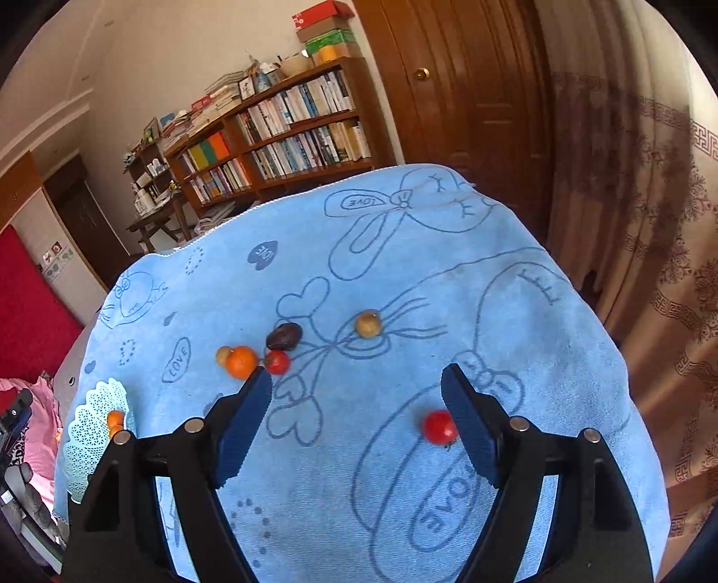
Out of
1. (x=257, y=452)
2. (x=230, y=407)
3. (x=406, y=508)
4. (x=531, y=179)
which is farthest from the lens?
(x=531, y=179)

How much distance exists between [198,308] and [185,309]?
1.55 inches

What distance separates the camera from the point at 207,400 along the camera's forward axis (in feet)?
0.92

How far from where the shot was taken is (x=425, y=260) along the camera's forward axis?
1.087 feet

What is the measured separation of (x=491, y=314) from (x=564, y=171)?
104.8 centimetres

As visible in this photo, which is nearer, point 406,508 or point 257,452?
point 406,508

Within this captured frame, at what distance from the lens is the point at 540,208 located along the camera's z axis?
46.79 inches

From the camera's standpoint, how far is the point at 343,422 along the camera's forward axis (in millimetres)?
224

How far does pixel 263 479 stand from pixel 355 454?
0.299ft

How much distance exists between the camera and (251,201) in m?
1.86

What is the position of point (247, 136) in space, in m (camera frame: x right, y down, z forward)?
(-0.655, -0.954, 1.364)

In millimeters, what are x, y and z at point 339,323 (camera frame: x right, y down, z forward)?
(-19, 31, 308)

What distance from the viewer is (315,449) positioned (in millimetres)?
212

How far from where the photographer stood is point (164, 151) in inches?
61.23

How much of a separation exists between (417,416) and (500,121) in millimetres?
1357

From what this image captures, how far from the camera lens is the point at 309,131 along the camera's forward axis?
123.5 centimetres

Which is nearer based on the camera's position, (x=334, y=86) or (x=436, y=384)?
(x=436, y=384)
